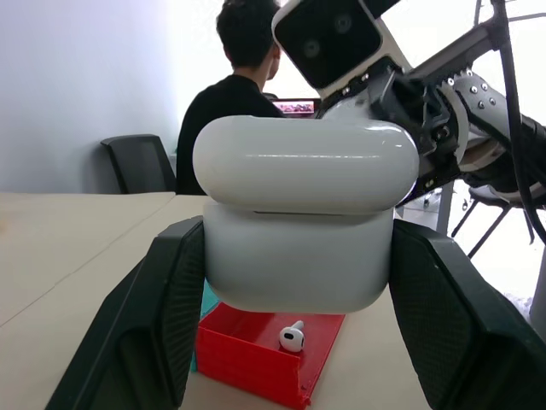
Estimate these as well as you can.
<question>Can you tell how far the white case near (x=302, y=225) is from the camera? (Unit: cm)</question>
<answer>Estimated at 8.5 centimetres.</answer>
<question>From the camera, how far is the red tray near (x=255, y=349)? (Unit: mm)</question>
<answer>Its depth is about 221 millimetres.</answer>
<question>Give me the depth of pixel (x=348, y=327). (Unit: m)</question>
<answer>It's 0.312 metres away.</answer>
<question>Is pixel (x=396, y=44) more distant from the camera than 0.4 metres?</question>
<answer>No.</answer>
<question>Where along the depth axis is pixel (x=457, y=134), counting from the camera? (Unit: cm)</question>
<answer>Roughly 16.4 centimetres.</answer>
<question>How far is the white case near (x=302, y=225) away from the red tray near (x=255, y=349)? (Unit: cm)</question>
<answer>Roughly 16.4 centimetres.</answer>
